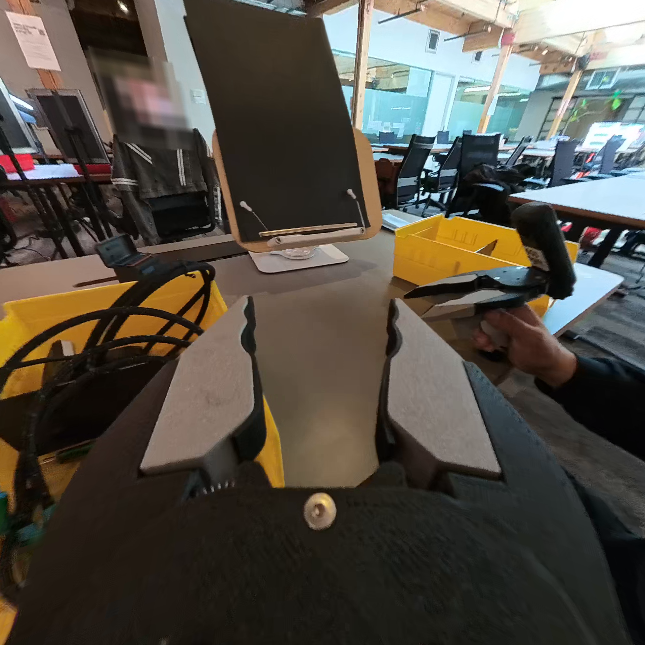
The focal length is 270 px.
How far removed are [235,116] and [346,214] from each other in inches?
10.57

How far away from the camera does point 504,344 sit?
0.376 metres

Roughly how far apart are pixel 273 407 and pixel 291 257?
43.3cm

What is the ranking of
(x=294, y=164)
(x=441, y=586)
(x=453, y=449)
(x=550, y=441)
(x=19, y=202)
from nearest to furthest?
(x=441, y=586) → (x=453, y=449) → (x=294, y=164) → (x=550, y=441) → (x=19, y=202)

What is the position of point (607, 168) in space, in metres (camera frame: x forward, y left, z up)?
(3.351, -3.534, 1.911)

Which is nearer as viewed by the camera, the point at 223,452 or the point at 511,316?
the point at 223,452

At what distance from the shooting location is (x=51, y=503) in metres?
0.198

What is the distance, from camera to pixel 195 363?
0.089 meters

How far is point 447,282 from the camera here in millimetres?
386

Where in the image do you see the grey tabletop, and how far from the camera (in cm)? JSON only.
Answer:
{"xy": [314, 335], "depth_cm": 42.9}

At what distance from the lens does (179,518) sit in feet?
0.160

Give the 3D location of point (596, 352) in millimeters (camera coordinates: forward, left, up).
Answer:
(1599, -1616, -180)

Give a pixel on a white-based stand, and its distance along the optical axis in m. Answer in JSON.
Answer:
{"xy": [300, 263], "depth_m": 0.648}

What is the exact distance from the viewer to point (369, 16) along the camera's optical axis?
4.694 m

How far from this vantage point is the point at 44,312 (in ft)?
1.015

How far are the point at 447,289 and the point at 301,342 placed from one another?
22.7cm

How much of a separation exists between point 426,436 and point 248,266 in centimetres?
62.0

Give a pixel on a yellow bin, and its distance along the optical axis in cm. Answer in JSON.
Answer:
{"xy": [32, 321], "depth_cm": 30.6}

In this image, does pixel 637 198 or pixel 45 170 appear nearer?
pixel 637 198

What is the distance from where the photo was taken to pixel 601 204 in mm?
1500
